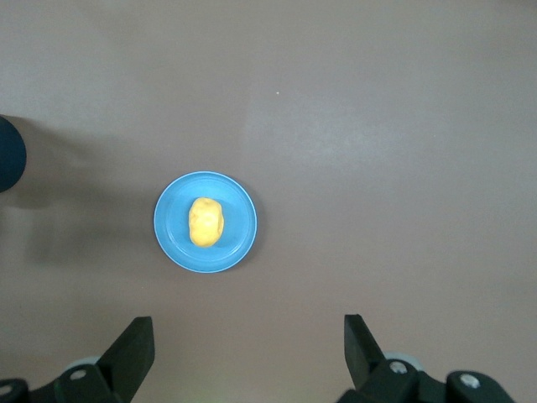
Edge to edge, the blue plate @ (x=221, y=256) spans 19.8 centimetres.
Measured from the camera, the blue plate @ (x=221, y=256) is 64.5 centimetres away.
